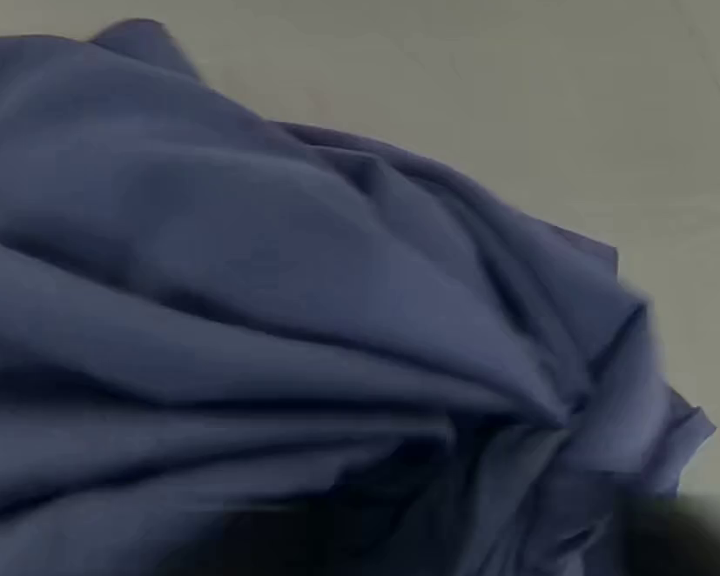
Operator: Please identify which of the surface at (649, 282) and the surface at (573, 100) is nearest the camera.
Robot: The surface at (649, 282).
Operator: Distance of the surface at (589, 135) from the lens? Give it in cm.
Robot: Approx. 17.8 cm.
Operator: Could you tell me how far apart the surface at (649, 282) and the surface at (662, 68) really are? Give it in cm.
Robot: Approx. 13.6 cm.
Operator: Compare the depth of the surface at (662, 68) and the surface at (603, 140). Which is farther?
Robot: The surface at (662, 68).
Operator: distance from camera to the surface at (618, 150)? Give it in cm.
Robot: Approx. 17.8 cm.
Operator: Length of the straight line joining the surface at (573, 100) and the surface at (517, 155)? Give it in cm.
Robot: Approx. 4.8 cm.
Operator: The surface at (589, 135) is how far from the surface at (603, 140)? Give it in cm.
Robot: Approx. 0.7 cm.
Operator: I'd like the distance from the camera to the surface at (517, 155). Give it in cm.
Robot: Approx. 16.7 cm.
